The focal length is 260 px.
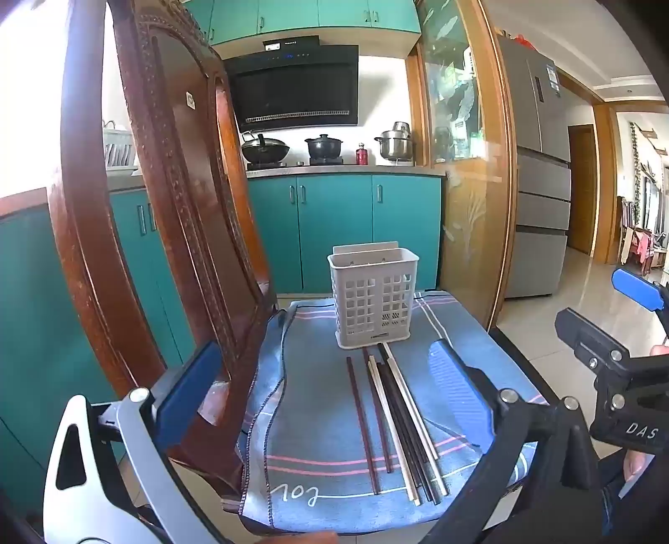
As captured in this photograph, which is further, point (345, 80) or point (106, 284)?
point (345, 80)

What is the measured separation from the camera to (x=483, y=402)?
0.204 feet

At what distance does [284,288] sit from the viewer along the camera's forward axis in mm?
1509

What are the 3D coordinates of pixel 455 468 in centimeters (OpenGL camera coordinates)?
(13.5, -20.1, -17.6)

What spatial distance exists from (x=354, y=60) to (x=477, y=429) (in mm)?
1745

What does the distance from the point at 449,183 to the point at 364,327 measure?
1193 mm

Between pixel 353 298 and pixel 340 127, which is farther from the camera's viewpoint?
pixel 340 127

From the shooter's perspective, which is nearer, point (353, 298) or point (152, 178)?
point (152, 178)

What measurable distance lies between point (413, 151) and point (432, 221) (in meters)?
0.63

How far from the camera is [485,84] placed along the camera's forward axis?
68.1cm

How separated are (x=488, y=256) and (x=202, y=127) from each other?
1.06 m

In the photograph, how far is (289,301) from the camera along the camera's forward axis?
57.83 inches

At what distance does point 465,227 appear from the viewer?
1112 millimetres

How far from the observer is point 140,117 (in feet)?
0.49

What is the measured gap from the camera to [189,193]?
0.734 ft

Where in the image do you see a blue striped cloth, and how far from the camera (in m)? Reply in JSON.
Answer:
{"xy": [334, 423], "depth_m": 0.267}

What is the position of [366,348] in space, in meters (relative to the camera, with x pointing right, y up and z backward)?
(0.071, -0.131, -0.413)

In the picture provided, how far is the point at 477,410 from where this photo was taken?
0.210 feet
